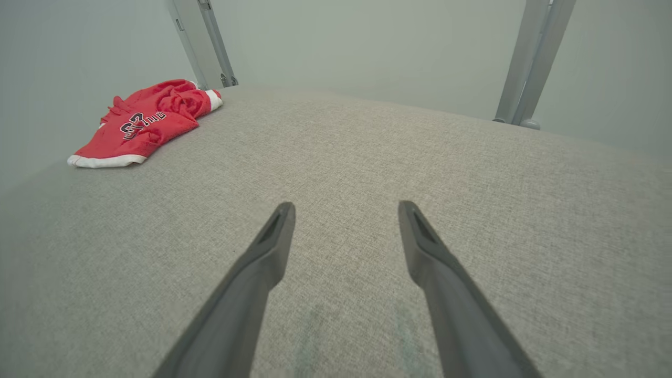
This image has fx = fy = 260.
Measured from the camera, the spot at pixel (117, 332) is 16.0 cm away.
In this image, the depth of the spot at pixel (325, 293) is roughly 15.6 cm.
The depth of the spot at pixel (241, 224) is 20.7 cm.
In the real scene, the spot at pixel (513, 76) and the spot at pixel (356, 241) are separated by 54.9 cm, point to point.
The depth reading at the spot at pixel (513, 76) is 51.7 cm.
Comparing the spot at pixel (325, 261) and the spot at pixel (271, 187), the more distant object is the spot at pixel (271, 187).
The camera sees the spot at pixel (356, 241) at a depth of 18.1 cm.
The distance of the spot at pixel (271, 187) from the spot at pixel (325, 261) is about 9.7 cm.
